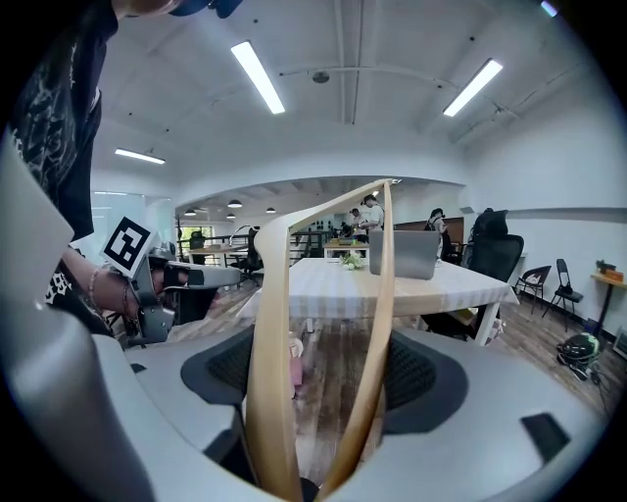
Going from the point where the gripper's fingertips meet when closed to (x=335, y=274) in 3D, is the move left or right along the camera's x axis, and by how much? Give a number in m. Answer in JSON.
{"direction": "right", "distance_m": 0.126}

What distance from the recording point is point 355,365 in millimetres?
1035

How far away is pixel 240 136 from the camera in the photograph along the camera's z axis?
3.02 m

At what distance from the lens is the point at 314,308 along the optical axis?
581 mm

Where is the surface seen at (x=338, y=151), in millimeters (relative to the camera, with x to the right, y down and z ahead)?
(527, -2312, 3015)

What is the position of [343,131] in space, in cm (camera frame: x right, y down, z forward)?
(65.2, -281.5, 289.3)

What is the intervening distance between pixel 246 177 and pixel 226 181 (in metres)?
0.61

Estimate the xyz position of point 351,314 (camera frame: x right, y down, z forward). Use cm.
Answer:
(14.1, 24.7, 55.5)

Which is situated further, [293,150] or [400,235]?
[293,150]

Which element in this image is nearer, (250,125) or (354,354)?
(354,354)

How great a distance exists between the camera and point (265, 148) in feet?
10.13

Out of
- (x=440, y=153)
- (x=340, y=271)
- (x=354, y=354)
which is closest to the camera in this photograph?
(x=340, y=271)

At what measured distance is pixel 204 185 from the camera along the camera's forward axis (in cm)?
343.7

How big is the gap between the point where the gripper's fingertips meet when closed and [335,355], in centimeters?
138.8

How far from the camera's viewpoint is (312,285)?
689mm

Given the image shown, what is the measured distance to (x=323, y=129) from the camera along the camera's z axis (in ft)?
9.54

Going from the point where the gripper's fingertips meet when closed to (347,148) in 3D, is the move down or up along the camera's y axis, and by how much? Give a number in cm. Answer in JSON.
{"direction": "up", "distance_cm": 244.1}

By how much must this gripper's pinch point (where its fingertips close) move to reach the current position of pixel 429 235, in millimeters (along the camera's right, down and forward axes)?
(573, -133, 523)

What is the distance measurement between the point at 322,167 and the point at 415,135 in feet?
8.30

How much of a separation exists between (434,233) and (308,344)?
4.562 feet

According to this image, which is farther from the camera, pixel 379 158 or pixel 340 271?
pixel 379 158

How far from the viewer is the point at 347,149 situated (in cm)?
298.9

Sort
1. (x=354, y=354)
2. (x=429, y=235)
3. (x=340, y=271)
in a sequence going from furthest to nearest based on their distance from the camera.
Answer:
(x=354, y=354), (x=340, y=271), (x=429, y=235)

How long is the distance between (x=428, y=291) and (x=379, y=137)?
12.570ft

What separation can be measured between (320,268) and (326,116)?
3785 mm

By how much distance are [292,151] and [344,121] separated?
1.42m

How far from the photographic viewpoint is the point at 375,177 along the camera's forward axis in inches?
123.69
